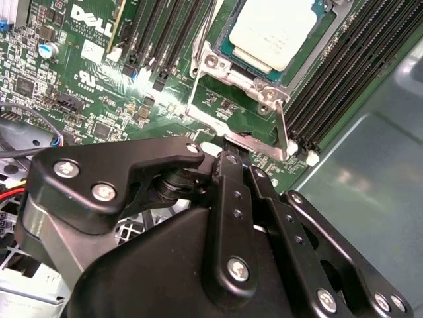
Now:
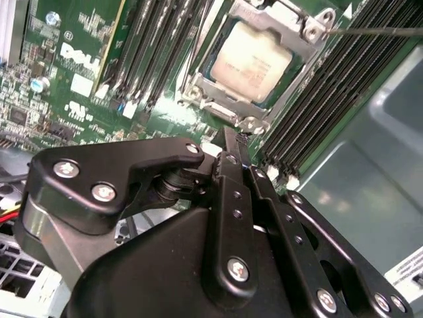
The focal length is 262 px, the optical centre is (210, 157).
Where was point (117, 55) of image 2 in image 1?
[132, 16]
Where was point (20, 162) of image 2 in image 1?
[25, 139]
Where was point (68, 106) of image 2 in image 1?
[77, 75]
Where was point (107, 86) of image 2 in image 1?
[120, 50]
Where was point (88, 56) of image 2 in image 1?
[100, 20]
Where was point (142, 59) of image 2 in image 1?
[157, 23]
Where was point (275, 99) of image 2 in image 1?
[296, 67]
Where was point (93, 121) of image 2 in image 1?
[103, 92]
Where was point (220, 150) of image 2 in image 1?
moved
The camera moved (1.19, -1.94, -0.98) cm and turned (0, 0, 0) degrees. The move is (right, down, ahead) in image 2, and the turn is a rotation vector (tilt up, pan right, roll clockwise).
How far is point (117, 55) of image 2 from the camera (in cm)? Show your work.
Same point in image 1: (132, 16)
Lens distortion: small
Without the rotation = (132, 16) rotated by (0, 0, 0) degrees = (132, 16)
Shift in y = 16 − 55 = -39 px
Pixels from centre = 16 − 157 = -141 px
Depth = (focal length × move down − pixels from centre × move ahead) ÷ shift = (262 × (-1.94) − (-141) × (-0.98)) ÷ (-39) = (-508.28 − 138.18) ÷ (-39) = -646.46 ÷ (-39) = 16.6 cm
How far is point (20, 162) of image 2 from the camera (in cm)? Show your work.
Same point in image 1: (25, 139)
Lens distortion: small
Without the rotation = (25, 139) rotated by (0, 0, 0) degrees = (25, 139)
Shift in y = 139 − 162 = -23 px
Pixels from centre = 139 − 157 = -18 px
Depth = (focal length × move down − pixels from centre × move ahead) ÷ shift = (262 × (-1.94) − (-18) × (-0.98)) ÷ (-23) = (-508.28 − 17.64) ÷ (-23) = -525.92 ÷ (-23) = 22.9 cm
